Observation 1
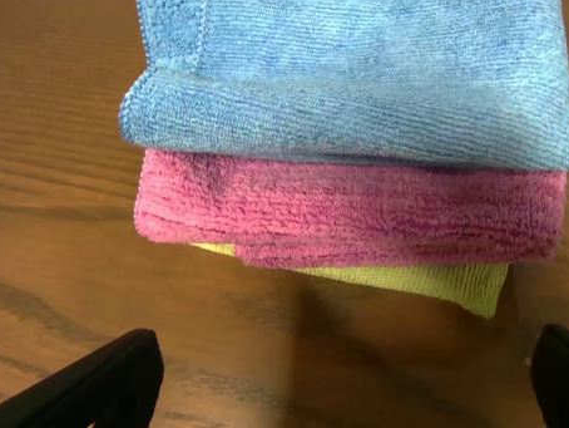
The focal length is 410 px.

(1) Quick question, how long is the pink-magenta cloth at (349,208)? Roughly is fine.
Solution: 152 mm
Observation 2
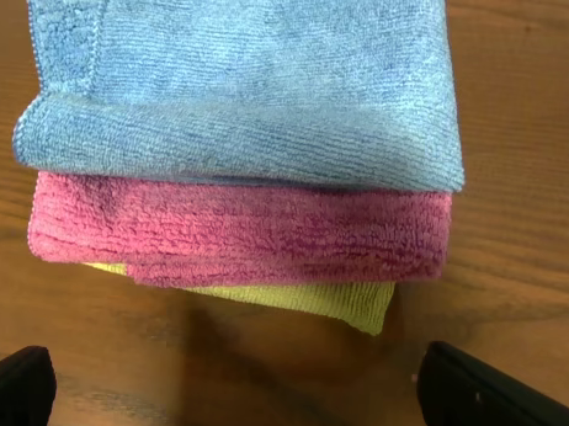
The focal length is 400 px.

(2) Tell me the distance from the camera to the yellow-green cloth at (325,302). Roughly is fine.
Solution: 166 mm
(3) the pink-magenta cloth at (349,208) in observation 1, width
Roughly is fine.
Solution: 39 mm
